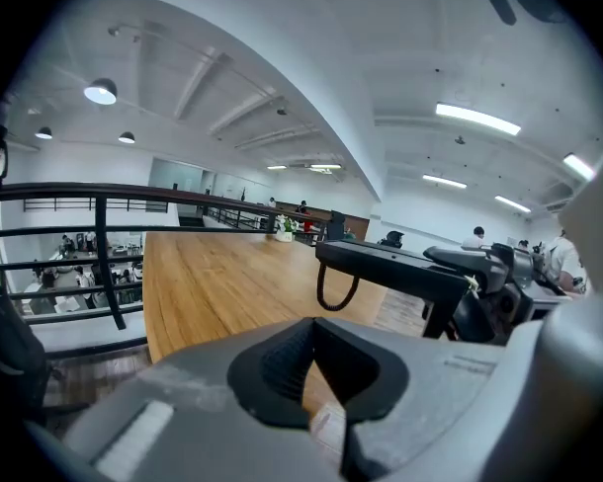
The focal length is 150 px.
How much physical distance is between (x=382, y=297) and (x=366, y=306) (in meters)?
0.136

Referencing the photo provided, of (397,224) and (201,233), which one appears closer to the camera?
(201,233)

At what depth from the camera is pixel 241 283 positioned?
421 mm

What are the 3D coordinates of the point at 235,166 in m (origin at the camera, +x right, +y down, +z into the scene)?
(-2.843, -3.212, 5.789)

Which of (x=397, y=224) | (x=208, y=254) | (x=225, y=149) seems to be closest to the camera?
(x=208, y=254)

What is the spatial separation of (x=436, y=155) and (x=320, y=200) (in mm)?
4121

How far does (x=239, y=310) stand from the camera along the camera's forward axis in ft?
1.025

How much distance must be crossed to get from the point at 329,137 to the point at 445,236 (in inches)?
187.42

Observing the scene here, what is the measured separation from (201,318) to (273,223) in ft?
4.101

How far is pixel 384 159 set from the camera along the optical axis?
143.26 inches

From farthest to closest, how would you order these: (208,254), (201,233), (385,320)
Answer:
(385,320) → (201,233) → (208,254)

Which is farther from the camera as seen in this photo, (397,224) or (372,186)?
(397,224)

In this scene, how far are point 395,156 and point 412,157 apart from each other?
489mm

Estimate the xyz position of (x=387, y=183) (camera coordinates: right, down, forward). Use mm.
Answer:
(2982, -2043, 4600)

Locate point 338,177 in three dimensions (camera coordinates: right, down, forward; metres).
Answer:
(1.423, -2.479, 5.423)

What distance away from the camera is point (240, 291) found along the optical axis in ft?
1.255

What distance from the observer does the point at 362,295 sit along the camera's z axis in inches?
20.73

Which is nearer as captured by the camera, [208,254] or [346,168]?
[208,254]

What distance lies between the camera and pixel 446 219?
3591 millimetres

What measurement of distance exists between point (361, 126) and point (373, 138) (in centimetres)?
73.8

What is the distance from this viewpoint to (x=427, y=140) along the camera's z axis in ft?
7.834

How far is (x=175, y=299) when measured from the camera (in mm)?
272

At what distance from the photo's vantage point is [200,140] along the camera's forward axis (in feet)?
14.773
